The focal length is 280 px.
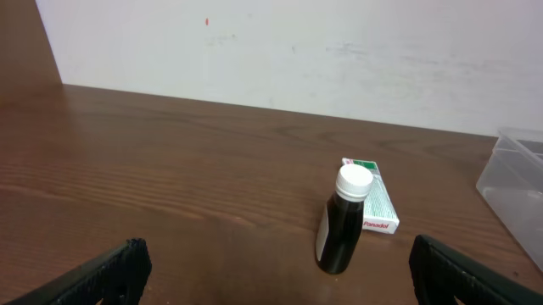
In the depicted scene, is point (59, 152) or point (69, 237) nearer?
point (69, 237)

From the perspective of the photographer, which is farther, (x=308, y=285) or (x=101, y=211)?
(x=101, y=211)

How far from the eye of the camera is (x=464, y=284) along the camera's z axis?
69 mm

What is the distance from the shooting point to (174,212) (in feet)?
1.09

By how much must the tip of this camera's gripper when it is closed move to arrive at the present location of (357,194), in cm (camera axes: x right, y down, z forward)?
(7.2, 0.1, 13.9)

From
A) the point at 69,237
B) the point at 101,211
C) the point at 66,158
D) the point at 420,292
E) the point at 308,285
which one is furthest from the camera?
the point at 66,158

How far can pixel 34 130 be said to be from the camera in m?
0.47

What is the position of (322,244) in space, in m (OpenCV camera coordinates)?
(0.049, 0.091, 0.274)

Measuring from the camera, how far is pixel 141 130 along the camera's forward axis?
497 millimetres

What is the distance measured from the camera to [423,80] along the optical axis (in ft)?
1.81

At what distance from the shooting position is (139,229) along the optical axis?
30.8 centimetres

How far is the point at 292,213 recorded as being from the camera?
0.35m

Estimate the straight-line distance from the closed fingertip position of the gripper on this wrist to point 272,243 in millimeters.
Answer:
221

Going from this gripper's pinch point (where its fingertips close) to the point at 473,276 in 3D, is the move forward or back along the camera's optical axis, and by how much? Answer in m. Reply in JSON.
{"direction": "back", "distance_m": 0.029}

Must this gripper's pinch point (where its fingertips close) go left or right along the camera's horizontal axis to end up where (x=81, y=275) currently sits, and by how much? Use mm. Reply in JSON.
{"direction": "left", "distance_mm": 46}

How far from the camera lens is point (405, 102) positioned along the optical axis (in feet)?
1.90

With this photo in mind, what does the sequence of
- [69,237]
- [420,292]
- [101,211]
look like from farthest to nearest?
1. [101,211]
2. [69,237]
3. [420,292]

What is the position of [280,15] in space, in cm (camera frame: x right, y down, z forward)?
(1.2, -26.0, 51.8)

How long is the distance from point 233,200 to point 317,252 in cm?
13.0

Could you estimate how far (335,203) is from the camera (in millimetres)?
247

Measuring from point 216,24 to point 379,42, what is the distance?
31.8 cm

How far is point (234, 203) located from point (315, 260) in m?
0.12

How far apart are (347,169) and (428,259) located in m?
0.16

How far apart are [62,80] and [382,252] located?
2.505 ft

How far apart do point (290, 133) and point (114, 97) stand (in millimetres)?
406

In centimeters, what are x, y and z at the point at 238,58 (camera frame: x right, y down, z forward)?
(-7.3, -19.7, 57.0)

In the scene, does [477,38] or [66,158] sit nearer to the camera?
[66,158]
